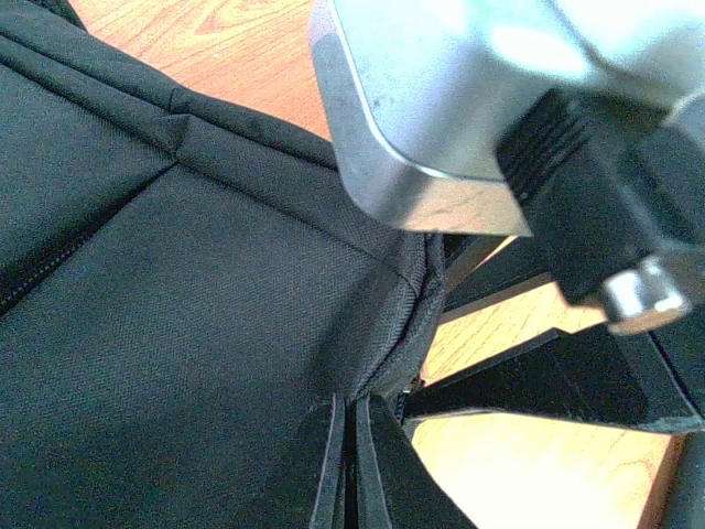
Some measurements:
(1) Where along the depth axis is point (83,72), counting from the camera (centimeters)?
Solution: 15.3
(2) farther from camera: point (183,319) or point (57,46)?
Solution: point (57,46)
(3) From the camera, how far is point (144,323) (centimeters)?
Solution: 11.5
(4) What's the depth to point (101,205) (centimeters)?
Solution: 13.5
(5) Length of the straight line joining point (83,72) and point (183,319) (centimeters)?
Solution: 10.5
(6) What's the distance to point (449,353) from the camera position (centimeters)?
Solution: 22.7
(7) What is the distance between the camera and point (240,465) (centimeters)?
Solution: 10.4
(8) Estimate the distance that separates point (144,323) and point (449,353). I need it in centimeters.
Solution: 15.9
